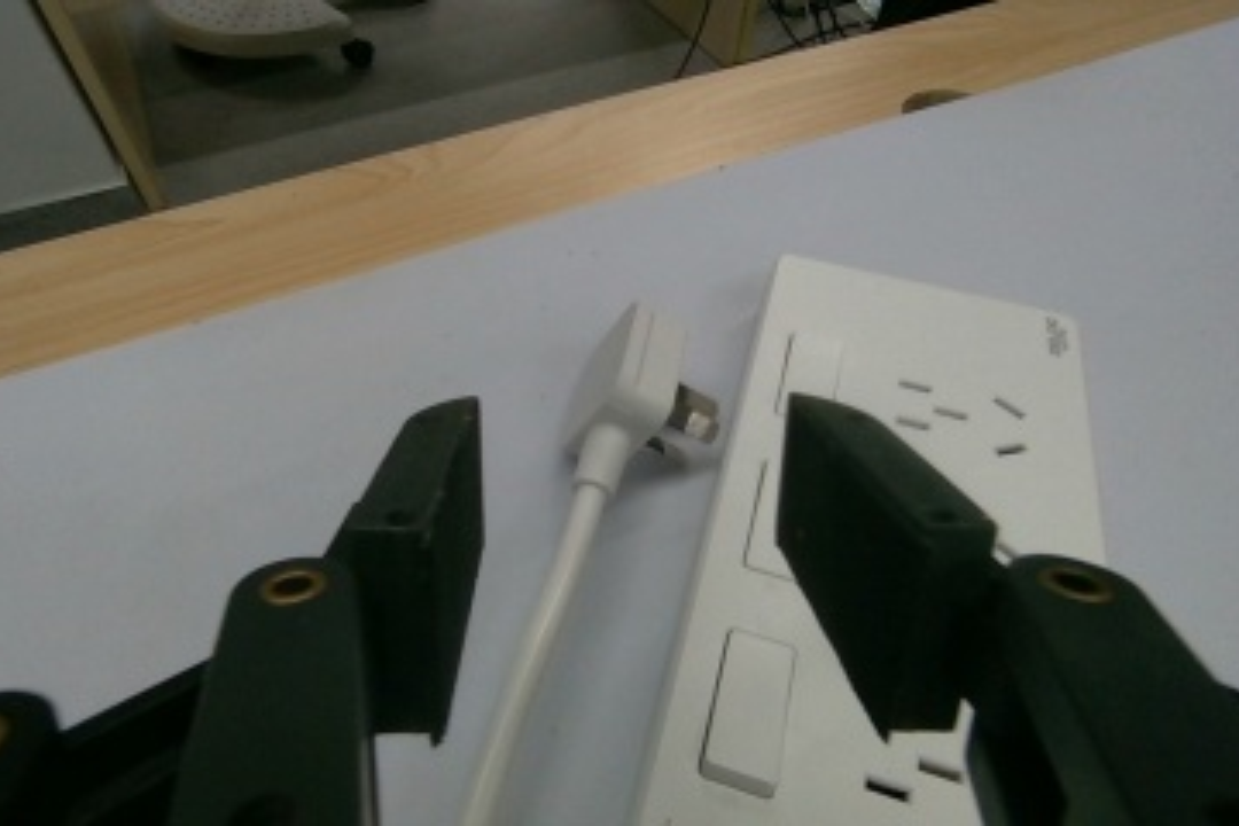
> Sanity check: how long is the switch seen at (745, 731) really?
Approximately 0.029 m.
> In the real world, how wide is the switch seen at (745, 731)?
Approximately 0.014 m.
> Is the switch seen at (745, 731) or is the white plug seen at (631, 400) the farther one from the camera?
The white plug.
